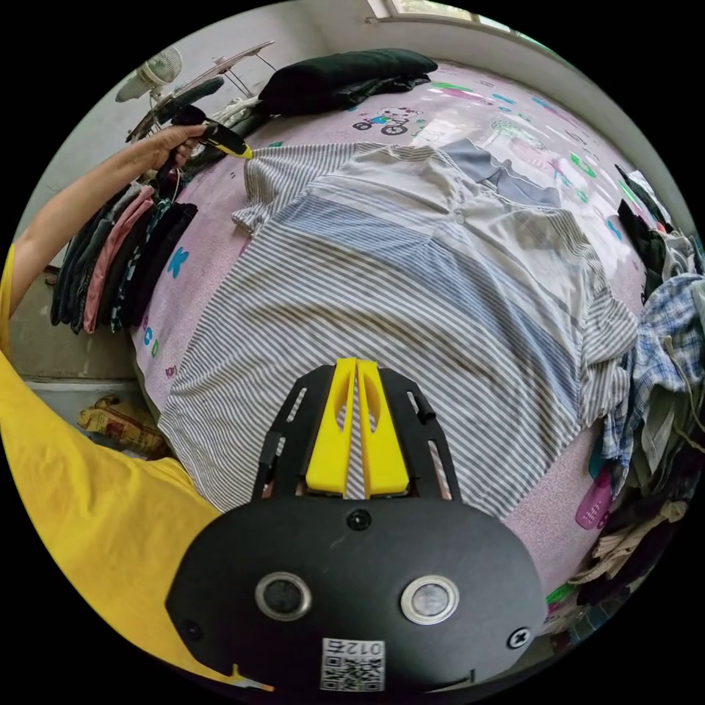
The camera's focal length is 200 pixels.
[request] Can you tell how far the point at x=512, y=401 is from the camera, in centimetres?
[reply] 18.2 centimetres or so.
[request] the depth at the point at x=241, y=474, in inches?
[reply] It's about 9.5 inches away.
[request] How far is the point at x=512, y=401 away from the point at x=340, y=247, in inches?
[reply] approx 10.6 inches
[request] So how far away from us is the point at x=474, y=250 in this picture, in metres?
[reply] Maybe 0.194 metres.
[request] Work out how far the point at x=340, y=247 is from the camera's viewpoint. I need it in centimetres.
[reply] It's about 23.2 centimetres away.
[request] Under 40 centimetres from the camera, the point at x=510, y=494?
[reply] Yes.
